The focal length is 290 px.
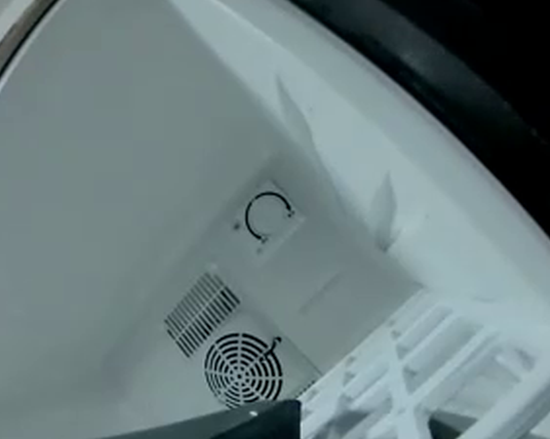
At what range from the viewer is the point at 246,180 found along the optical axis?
292 millimetres

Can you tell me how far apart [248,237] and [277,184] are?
2.25 inches

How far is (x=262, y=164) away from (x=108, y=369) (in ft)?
1.000

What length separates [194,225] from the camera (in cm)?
29.8

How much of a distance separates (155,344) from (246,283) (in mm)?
133

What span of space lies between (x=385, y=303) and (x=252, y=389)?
0.151m

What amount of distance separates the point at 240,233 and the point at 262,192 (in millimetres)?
44

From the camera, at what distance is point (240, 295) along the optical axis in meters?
0.284

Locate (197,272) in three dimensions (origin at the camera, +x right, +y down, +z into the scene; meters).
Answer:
(-0.079, 0.052, 0.302)

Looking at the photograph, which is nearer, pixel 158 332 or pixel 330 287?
pixel 330 287

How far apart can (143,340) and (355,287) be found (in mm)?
244

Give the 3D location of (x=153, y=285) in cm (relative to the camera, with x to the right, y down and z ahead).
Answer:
(-13.2, 6.7, 31.2)

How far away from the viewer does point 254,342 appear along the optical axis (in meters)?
0.266

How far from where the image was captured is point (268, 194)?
0.286 m

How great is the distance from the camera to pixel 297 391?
246 mm

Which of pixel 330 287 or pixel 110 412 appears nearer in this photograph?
pixel 330 287

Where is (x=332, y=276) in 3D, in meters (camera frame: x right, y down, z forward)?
(0.050, 0.050, 0.256)

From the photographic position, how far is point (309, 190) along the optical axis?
0.889 feet

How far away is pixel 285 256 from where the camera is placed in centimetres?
27.4

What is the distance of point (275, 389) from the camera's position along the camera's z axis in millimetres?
250
